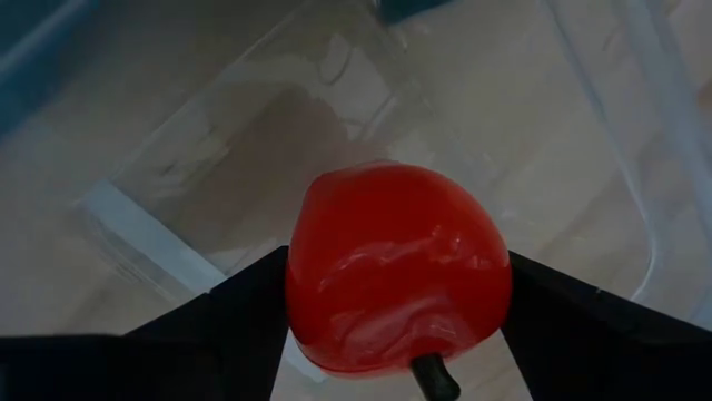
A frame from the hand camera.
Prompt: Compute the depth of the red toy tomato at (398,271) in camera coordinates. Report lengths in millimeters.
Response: It's roughly 76 millimeters from the lens.

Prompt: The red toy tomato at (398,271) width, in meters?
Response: roughly 0.051 meters

